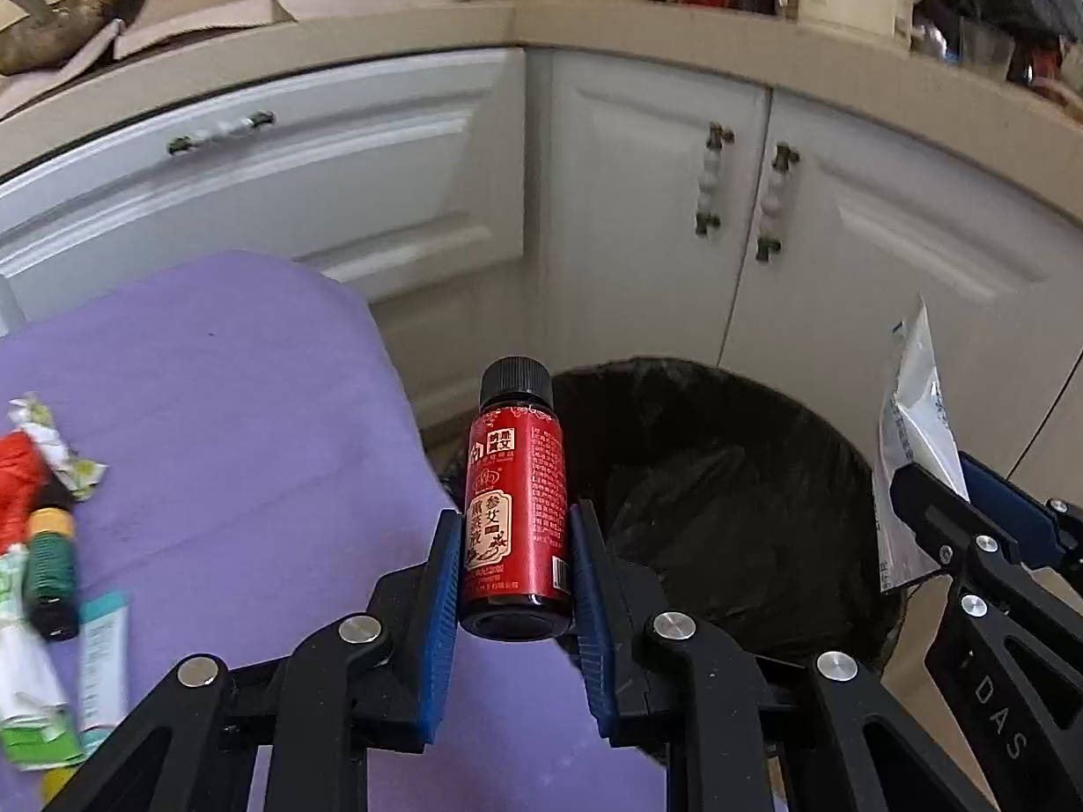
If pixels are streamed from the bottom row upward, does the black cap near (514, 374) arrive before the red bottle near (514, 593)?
no

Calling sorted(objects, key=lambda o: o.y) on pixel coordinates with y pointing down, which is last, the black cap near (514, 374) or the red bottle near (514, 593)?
the red bottle

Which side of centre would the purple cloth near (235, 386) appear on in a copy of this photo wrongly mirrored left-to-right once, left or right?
right

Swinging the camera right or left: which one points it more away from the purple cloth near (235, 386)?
right

